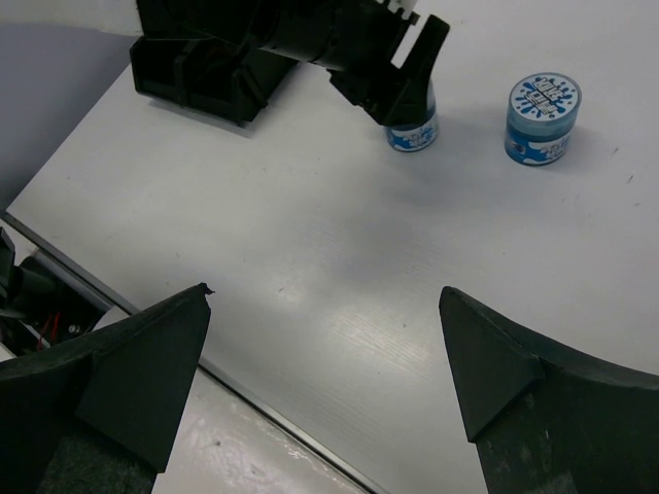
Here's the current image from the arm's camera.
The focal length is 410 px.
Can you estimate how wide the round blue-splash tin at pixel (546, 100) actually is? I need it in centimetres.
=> 6.4 cm.
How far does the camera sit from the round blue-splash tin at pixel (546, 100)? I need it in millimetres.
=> 381 mm.
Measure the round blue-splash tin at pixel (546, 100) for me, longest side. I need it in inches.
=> 3.6 in.
